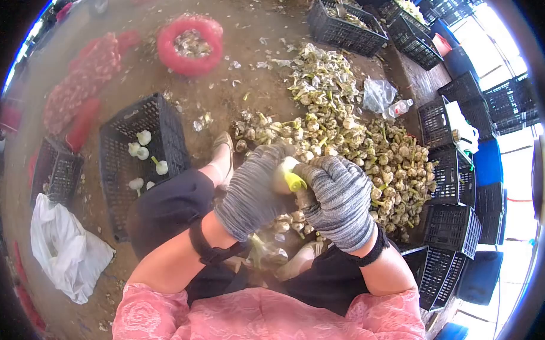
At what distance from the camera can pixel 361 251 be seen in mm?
201

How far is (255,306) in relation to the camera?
0.811ft

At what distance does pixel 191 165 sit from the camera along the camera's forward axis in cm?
63.8

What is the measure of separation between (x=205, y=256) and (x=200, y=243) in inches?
0.73

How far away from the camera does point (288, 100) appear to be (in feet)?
2.463

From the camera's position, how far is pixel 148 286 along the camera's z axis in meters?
0.174

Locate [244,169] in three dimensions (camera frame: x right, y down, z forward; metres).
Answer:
(-0.033, 0.000, 0.220)

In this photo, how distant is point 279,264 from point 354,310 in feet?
1.233

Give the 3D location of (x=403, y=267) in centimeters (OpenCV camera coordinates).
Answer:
(21.3, 15.3, 20.7)

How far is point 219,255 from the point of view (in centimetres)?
20.8

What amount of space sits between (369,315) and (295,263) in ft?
1.238

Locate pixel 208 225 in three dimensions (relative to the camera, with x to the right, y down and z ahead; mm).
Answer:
(-78, 68, 209)

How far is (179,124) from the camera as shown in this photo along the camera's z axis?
0.647 metres

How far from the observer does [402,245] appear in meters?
0.730

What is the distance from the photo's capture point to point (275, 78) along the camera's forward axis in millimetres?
773
